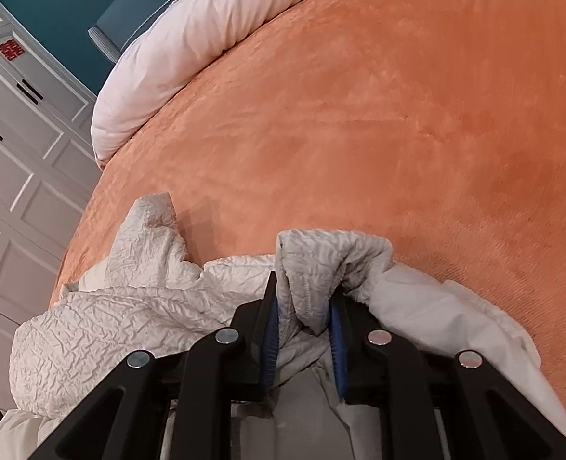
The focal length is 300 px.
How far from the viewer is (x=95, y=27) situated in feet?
3.931

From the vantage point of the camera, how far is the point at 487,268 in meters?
0.096

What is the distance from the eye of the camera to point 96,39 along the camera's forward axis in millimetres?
1227

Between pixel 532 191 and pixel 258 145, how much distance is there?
224 millimetres

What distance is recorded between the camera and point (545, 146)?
0.315ft

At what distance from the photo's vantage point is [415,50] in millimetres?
194

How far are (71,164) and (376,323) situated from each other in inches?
72.63

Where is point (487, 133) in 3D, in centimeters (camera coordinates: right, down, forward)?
(10.6, -4.9, 12.2)

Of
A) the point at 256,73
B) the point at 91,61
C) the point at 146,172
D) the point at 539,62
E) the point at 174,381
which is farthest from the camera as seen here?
the point at 91,61

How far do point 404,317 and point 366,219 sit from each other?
0.067 meters

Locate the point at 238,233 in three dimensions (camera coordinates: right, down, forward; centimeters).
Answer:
(-3.2, 0.3, 21.4)

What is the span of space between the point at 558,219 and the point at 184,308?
176 millimetres

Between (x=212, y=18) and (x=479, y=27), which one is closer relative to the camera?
(x=479, y=27)

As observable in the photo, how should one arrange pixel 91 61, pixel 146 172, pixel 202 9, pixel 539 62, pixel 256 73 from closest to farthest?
pixel 539 62 < pixel 256 73 < pixel 146 172 < pixel 202 9 < pixel 91 61

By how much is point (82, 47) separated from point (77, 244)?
5.319ft

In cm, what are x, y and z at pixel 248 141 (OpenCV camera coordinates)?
(-3.5, -8.7, 28.3)

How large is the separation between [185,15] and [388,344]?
2.759 ft

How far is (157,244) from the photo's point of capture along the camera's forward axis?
20.3 cm

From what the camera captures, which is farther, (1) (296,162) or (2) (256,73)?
(2) (256,73)

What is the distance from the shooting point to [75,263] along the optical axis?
1.760 feet

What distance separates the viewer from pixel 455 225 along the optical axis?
0.377 feet

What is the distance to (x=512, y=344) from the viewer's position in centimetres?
6.7

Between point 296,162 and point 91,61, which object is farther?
point 91,61
